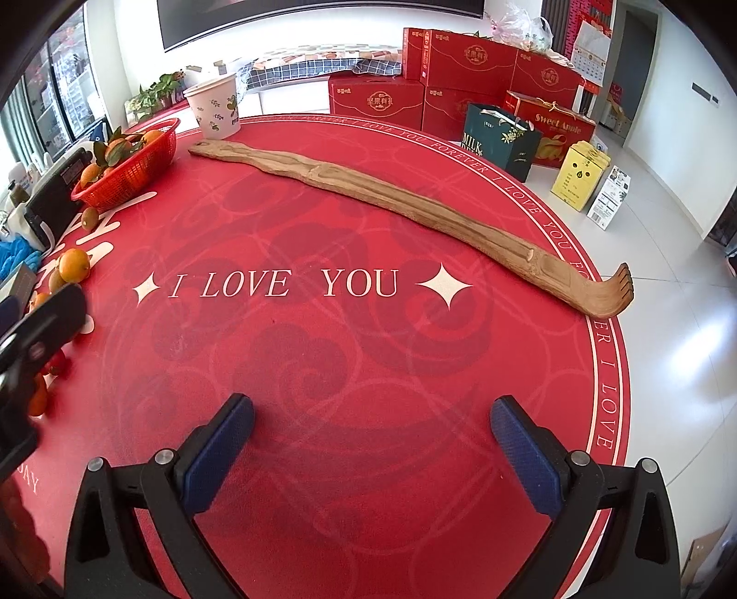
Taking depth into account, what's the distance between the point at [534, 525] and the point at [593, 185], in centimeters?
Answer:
121.2 cm
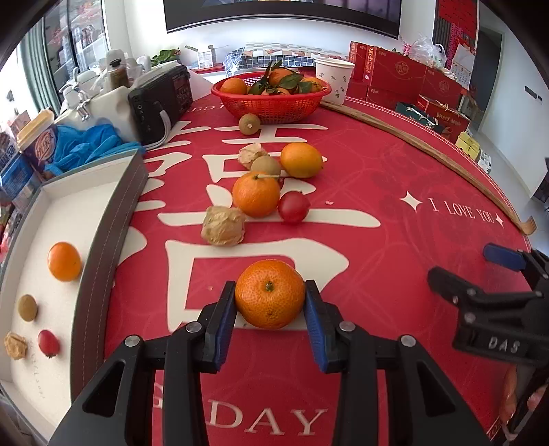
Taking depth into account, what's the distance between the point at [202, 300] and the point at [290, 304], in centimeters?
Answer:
6.0 cm
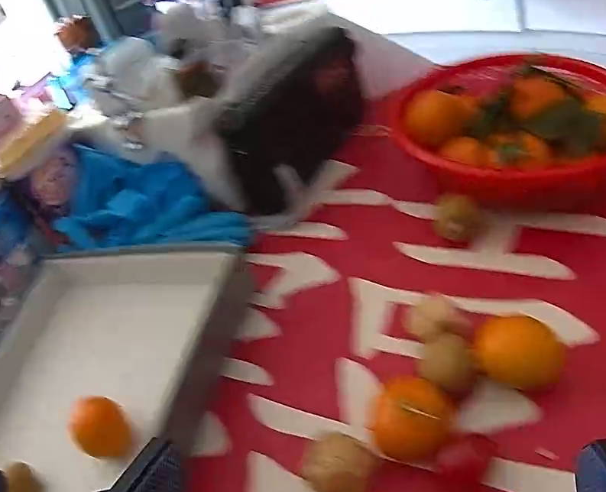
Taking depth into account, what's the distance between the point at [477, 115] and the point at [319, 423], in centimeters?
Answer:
20.0 cm
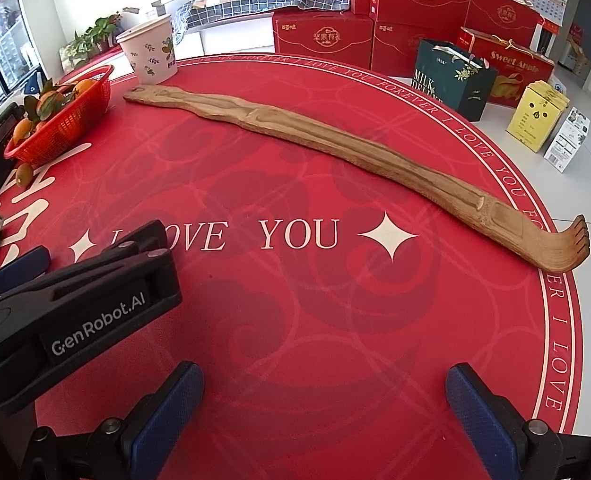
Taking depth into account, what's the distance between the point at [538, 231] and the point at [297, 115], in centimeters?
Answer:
17.5 cm
